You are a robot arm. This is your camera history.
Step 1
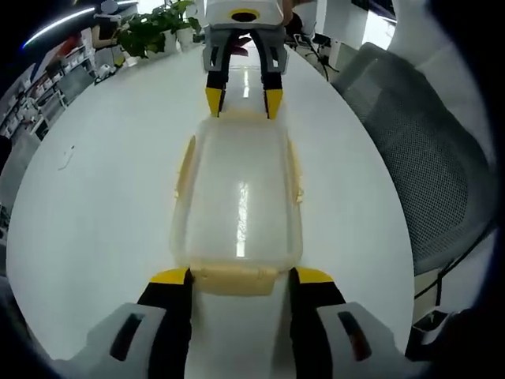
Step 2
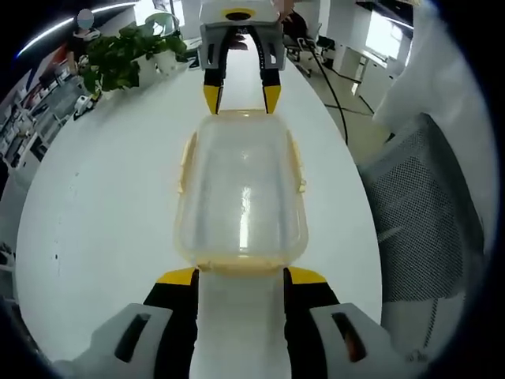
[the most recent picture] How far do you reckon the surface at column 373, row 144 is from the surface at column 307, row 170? around 174 cm
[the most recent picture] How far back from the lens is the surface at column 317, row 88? around 182 cm
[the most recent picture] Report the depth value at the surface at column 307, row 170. around 24 cm
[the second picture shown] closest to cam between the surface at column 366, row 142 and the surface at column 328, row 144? the surface at column 328, row 144
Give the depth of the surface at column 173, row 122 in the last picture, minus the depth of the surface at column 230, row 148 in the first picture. 12 cm
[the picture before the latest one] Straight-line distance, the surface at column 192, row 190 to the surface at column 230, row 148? around 7 cm
